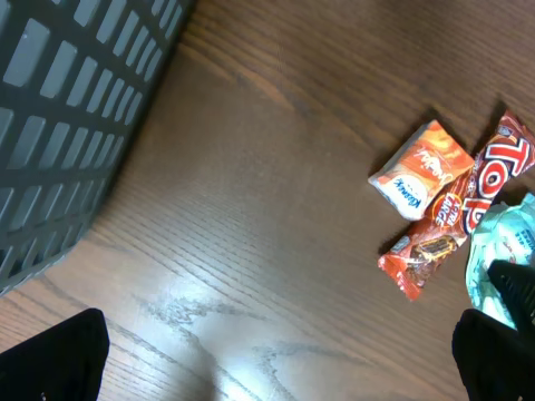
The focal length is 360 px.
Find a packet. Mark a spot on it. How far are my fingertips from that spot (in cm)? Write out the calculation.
Where the fingertips would meet: at (274, 329), depth ~ 9.5 cm
Packet: at (430, 160), depth ~ 29.8 cm
Ahead = object depth - fingertip depth = 29.8 - 9.5 = 20.3 cm
Right of the fingertips ~ 12.7 cm
Down from the fingertips ~ -6.7 cm
Distance = sqrt(ahead**2 + right**2 + down**2) = sqrt(20.3**2 + 12.7**2 + (-6.7)**2) = 24.9 cm
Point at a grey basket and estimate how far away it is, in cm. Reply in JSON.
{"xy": [42, 67], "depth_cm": 15.1}
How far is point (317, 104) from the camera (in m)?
0.33
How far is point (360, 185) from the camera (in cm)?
33.4
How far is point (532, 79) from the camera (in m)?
0.33
